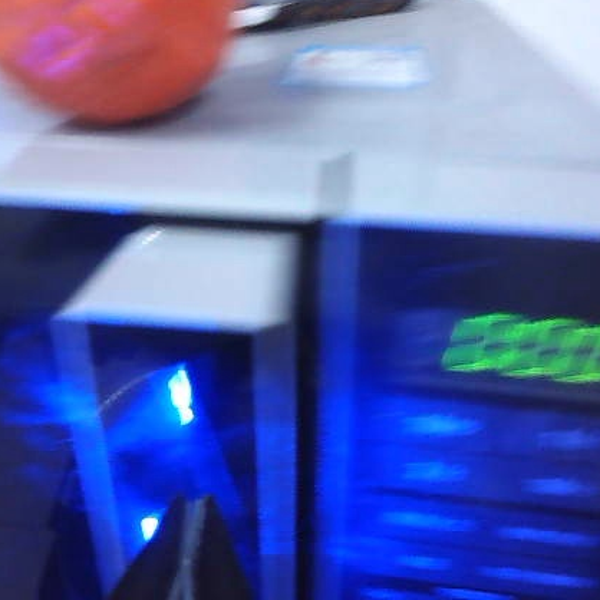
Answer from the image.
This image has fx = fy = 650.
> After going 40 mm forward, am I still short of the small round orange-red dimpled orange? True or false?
True.
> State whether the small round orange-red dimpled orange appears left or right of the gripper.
Left.
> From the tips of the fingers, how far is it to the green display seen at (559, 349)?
84 mm.
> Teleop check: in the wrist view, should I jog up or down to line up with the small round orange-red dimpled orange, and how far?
54 mm up.
